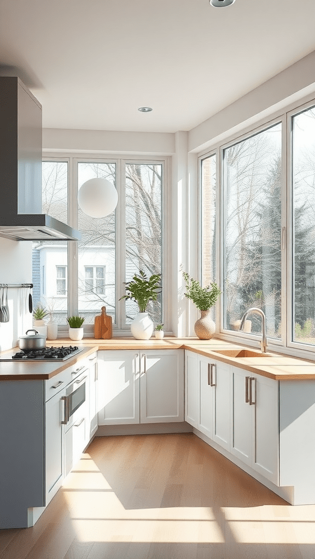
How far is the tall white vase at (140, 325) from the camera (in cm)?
502.0
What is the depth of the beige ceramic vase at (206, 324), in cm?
482.4
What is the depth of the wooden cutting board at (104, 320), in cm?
509.8
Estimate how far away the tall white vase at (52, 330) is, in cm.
498.4
